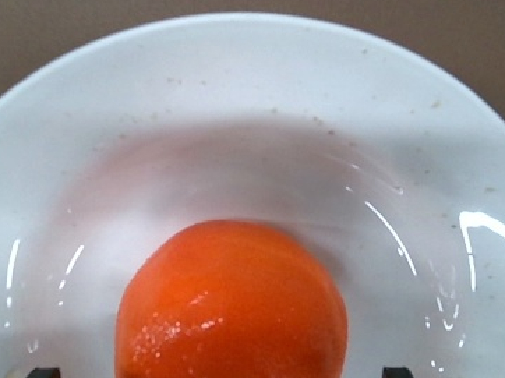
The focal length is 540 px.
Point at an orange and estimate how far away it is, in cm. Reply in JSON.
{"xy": [232, 343], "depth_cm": 14.5}
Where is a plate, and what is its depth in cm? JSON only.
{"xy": [253, 113], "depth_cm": 16.8}
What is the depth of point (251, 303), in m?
0.150
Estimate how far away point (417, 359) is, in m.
0.206
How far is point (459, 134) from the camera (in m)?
0.163
